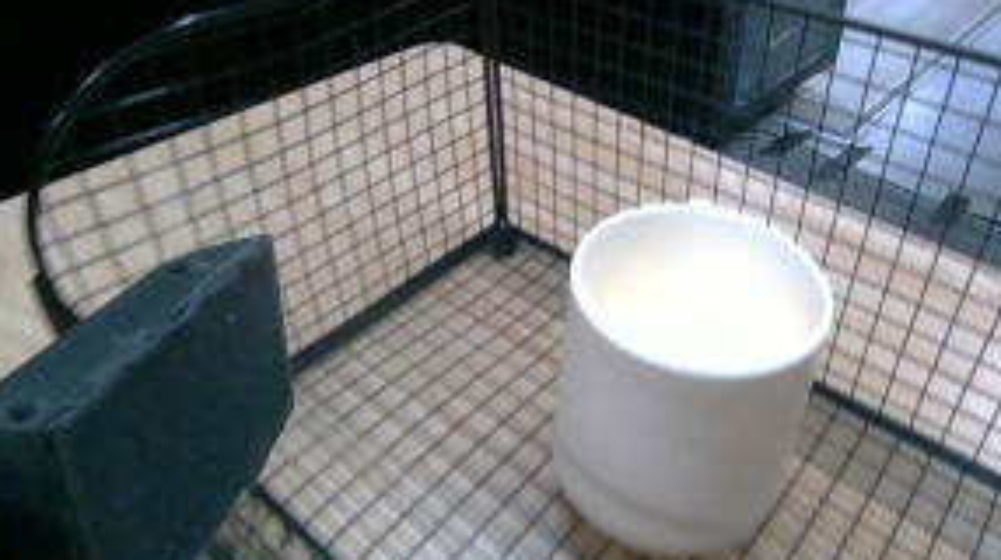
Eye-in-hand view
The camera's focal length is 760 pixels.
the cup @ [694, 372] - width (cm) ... 7.4
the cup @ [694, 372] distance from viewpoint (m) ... 0.201
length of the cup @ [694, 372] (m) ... 0.116
